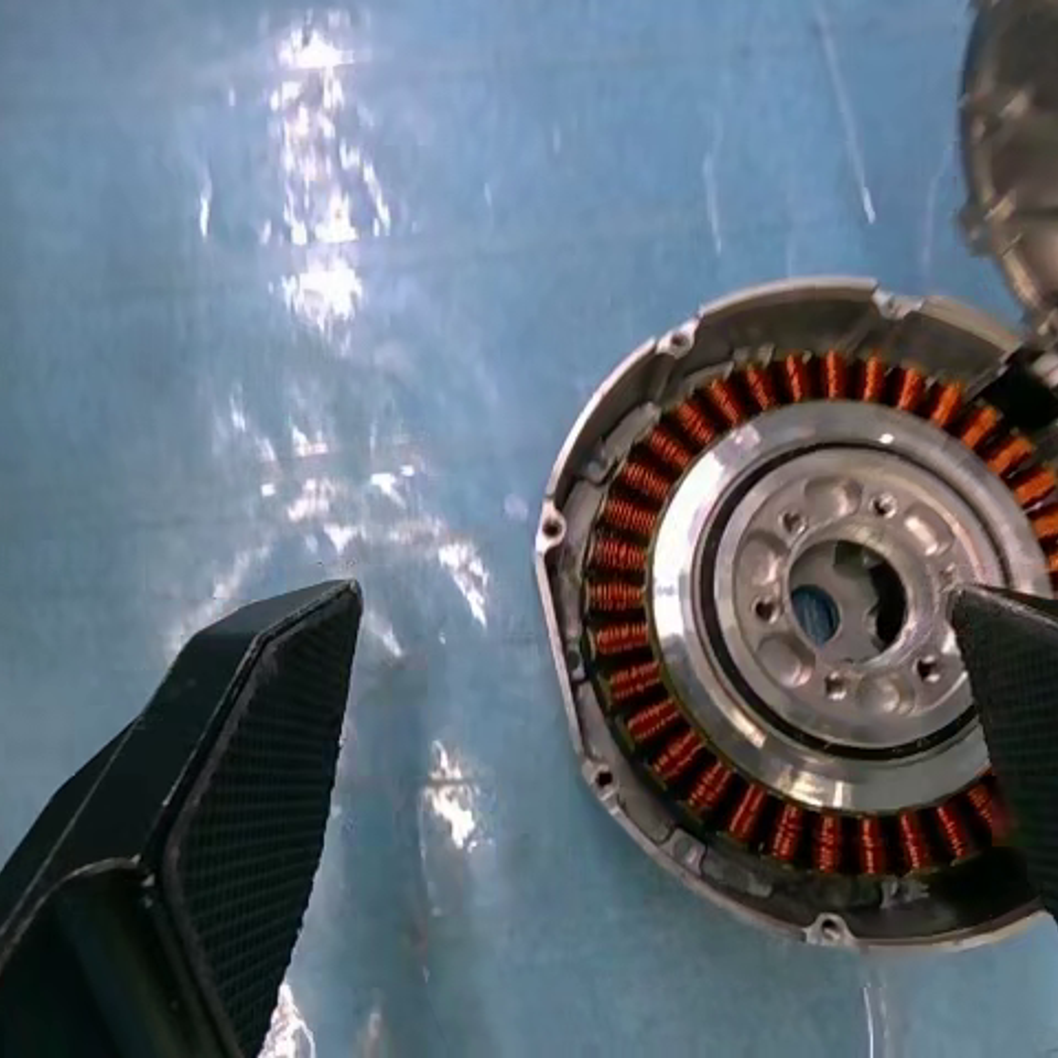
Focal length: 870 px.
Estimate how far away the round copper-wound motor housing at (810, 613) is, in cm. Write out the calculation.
True size ≈ 9.5 cm
Edges: (741, 912), (885, 296)
Size in the image = √((885 − 741)² + (912 − 296)²) = 633 px
Depth = focal length × true size / size in the image = 870 × 9.5 / 633 = 13.1 cm
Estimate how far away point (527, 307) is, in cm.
16.8
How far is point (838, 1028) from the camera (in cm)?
14.1
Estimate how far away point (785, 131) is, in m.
0.187
